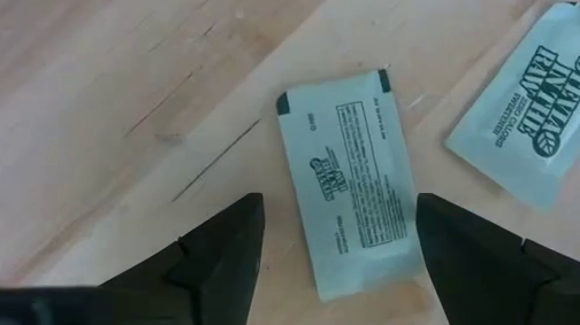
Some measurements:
(1) Measure how far the spot at pixel 353,52 and the spot at pixel 246,162 are from each other. Measure in meters. Number only.
Solution: 0.047
(2) From this vantage point, how far off is the spot at pixel 353,52 in meters? Number only.
Solution: 0.114
(3) What distance separates the spot at pixel 306,24 from the spot at pixel 66,41 in meters? Number only.
Solution: 0.072
(4) What's the camera depth reading for the spot at pixel 306,24 in meters? Number only.
Solution: 0.114
